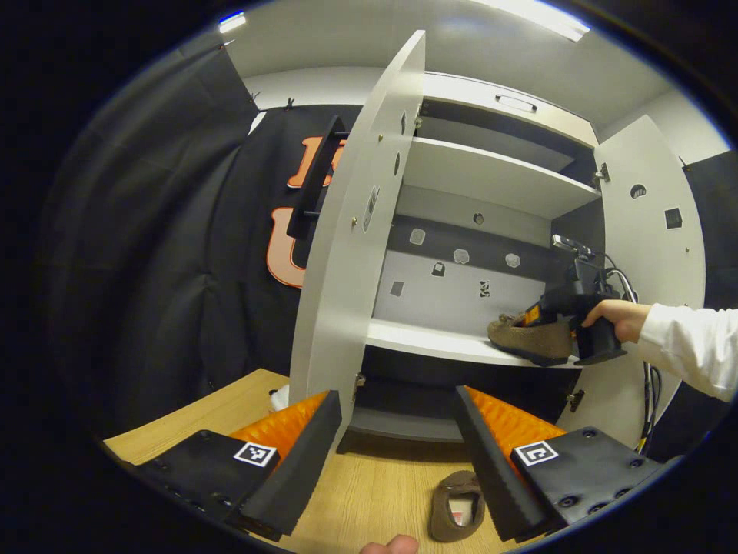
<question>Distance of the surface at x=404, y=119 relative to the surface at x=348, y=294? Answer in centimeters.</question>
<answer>28.9 centimeters</answer>
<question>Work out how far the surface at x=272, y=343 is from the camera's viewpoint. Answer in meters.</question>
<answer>0.904 meters</answer>
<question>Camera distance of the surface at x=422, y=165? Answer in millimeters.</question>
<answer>527 millimeters</answer>
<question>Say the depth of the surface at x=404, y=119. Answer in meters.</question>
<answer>0.283 meters</answer>
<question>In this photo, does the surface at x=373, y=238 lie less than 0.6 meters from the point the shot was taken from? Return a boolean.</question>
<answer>true</answer>
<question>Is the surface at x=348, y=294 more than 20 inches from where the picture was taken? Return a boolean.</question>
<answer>false</answer>
